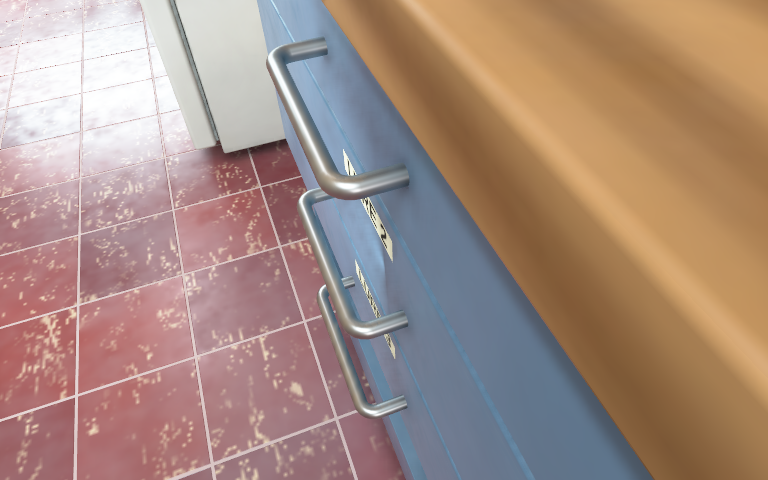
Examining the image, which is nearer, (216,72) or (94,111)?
(216,72)

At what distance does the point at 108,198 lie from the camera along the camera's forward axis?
1.42 m

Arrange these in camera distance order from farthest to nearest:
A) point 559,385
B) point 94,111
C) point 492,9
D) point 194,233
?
point 94,111, point 194,233, point 559,385, point 492,9

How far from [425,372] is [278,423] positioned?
2.384ft

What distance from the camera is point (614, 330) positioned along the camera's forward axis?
3.42 inches

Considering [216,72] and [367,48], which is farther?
[216,72]

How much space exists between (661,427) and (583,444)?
8.9 cm

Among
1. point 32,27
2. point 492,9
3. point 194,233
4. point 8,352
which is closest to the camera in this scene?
point 492,9

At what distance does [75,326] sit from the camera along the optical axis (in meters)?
1.14

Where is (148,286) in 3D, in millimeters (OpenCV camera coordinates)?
(-542, 107, 1211)

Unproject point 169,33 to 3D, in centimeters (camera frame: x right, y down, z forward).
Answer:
(-49.6, -47.7, 121.6)

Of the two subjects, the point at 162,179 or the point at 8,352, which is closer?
the point at 8,352

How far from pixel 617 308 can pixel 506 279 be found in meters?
0.10

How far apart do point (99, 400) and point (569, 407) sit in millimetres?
1090

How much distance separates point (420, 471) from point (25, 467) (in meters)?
0.71

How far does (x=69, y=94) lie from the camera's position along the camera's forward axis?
176.6cm

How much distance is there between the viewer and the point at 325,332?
1115 millimetres

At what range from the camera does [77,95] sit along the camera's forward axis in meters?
1.76

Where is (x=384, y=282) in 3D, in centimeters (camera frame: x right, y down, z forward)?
(0.0, 3.1, 38.7)

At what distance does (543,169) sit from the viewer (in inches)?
3.67

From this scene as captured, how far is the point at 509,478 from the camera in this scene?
0.24 metres

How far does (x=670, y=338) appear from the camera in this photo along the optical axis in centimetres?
7.5
